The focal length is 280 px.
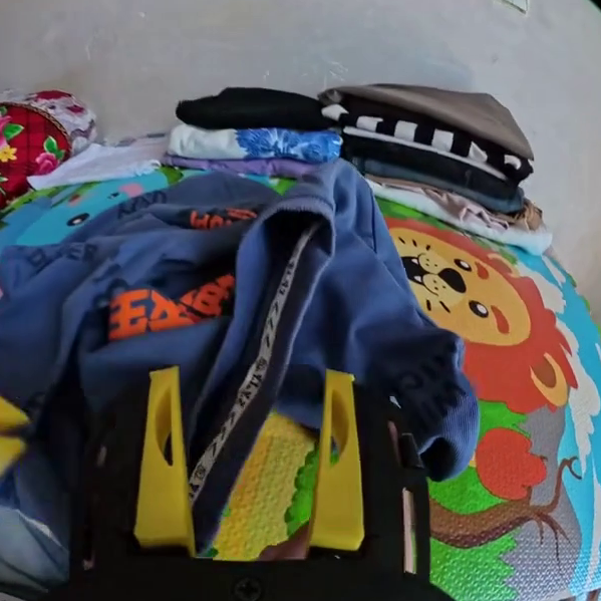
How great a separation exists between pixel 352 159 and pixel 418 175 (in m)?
0.128

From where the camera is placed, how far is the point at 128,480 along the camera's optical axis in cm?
5.3

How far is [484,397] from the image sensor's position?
0.235 meters

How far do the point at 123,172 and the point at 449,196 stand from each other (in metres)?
0.669

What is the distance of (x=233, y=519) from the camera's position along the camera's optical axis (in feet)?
0.450

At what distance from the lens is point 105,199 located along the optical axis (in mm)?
461

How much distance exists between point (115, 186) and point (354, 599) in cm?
69.0

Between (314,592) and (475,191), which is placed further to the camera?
(475,191)

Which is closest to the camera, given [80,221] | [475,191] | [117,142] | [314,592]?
[314,592]

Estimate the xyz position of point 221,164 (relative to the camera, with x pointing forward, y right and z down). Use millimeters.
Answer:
(553, -151, -290)

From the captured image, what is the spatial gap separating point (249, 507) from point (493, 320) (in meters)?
0.347

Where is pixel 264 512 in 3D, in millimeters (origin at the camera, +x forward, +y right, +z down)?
(143, -19, 132)

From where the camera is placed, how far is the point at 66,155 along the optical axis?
63.6cm

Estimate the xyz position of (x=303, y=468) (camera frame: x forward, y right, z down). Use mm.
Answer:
(168, 5, 111)

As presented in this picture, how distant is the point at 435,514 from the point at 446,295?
0.254m

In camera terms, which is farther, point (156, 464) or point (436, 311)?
point (436, 311)

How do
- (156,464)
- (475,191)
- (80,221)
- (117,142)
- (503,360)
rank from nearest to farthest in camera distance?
(156,464) → (503,360) → (80,221) → (475,191) → (117,142)

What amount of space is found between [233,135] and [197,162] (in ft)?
0.340

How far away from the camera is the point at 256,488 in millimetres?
154

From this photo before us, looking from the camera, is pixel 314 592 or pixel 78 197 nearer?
pixel 314 592

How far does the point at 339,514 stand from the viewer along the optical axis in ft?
0.182

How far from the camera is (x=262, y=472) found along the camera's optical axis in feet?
0.532

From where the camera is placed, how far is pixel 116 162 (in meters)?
0.618
